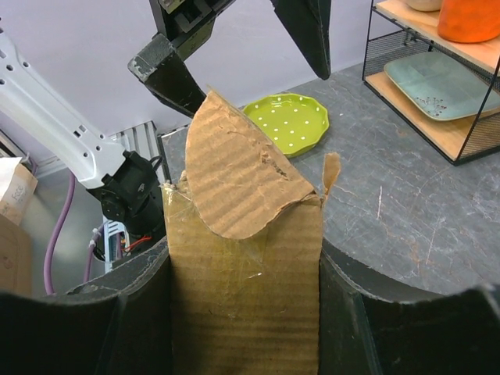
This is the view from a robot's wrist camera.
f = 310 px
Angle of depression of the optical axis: 49°
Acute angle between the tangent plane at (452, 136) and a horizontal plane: 2°
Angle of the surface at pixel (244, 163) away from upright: 63°
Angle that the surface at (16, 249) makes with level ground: 89°
